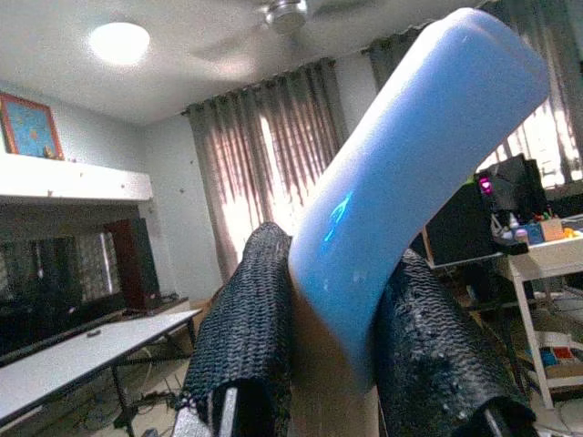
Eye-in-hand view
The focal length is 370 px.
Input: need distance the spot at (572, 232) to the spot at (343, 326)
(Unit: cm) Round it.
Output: That's roughly 155 cm.
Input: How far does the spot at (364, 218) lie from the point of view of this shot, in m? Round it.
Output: 0.07 m, roughly.
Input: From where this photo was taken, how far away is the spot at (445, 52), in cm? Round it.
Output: Somewhere near 7 cm.
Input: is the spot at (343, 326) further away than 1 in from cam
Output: yes
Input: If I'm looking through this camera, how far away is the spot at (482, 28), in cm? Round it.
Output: That's 7 cm.
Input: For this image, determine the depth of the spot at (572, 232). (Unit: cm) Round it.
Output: 128 cm from the camera.
